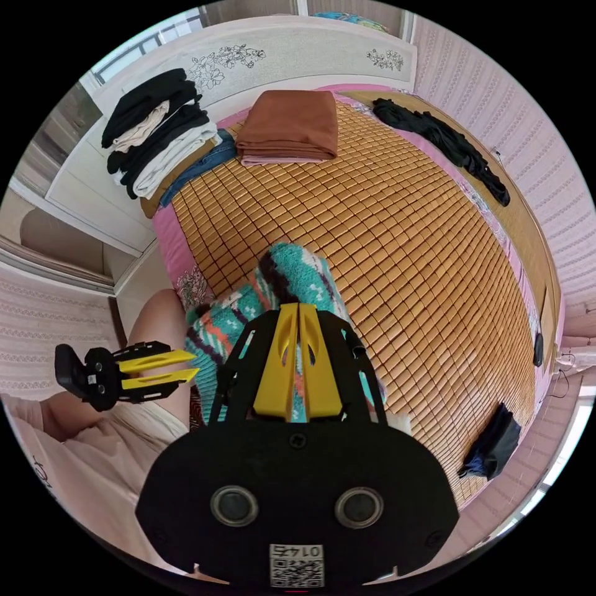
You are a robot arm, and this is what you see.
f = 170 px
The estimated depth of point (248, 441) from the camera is 0.043 m.
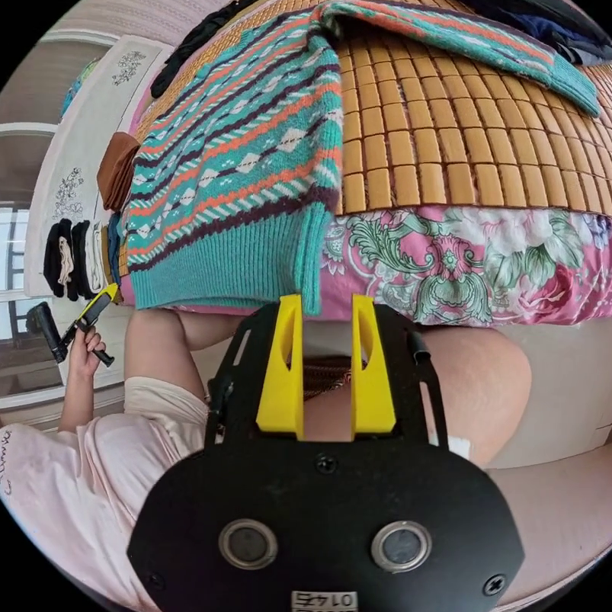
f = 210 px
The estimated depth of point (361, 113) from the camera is 0.182 m.
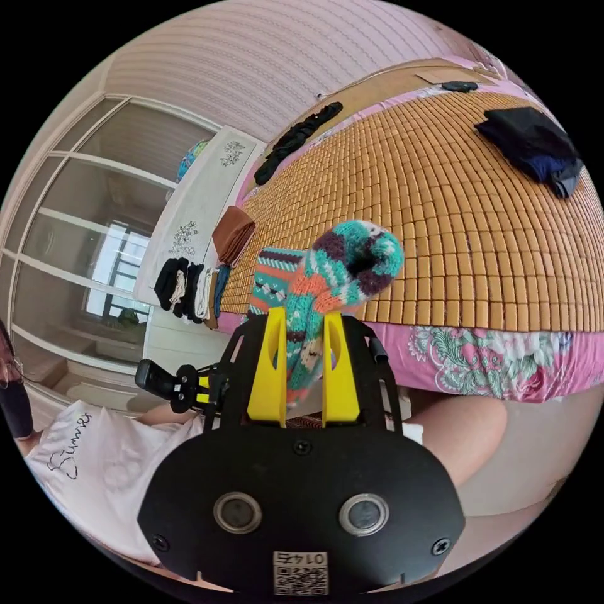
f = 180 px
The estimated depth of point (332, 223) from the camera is 0.496 m.
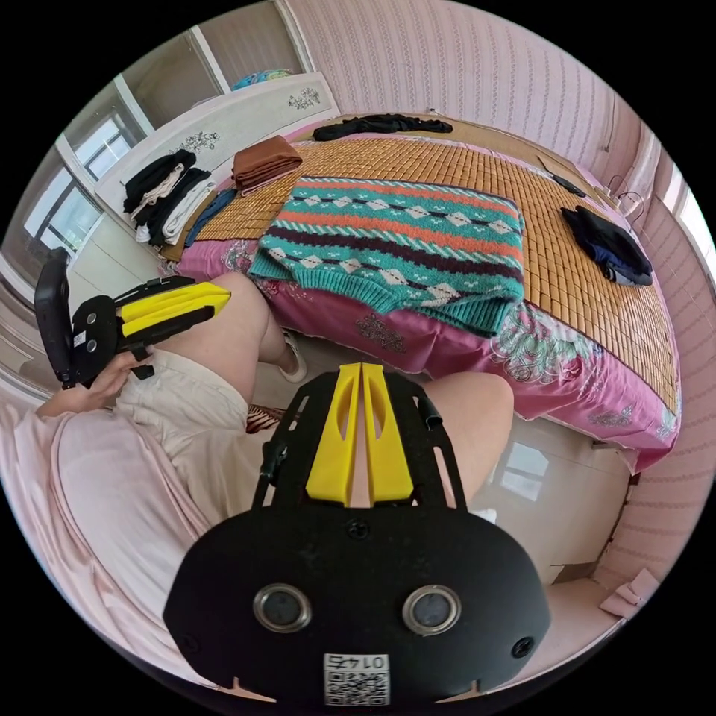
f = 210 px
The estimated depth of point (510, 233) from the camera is 0.286 m.
